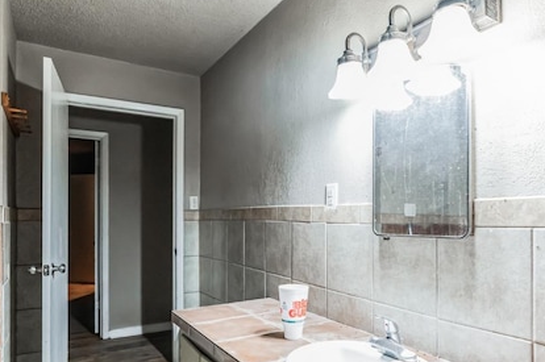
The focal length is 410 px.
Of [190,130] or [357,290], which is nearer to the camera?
[357,290]

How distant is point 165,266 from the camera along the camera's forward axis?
4.16 meters

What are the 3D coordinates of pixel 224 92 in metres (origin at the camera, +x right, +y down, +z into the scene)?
(-0.32, -0.60, 2.91)

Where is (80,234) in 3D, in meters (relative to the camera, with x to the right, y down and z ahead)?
(-2.96, 0.86, 6.58)

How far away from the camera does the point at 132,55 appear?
9.87 ft

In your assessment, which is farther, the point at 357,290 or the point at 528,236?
the point at 357,290

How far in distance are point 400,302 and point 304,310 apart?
12.7 inches

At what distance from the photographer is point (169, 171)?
4253mm

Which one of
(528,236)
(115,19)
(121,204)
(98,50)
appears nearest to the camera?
(528,236)

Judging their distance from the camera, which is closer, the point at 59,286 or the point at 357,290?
the point at 357,290

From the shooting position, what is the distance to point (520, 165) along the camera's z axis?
1015mm

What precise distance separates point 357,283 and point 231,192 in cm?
138

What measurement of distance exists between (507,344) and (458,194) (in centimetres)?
42

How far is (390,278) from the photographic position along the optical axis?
137 centimetres

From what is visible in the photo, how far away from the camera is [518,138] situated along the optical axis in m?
1.03

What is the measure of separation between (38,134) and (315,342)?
235 cm

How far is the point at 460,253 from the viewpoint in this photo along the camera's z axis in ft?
3.72

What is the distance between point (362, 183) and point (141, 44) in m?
1.95

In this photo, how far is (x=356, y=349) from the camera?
1218 mm

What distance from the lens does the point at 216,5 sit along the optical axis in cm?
228

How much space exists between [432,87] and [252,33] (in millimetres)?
1574

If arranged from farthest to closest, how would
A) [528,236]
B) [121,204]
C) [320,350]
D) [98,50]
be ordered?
[121,204] → [98,50] → [320,350] → [528,236]

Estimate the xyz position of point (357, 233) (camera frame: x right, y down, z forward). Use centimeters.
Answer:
(33, 20, 153)
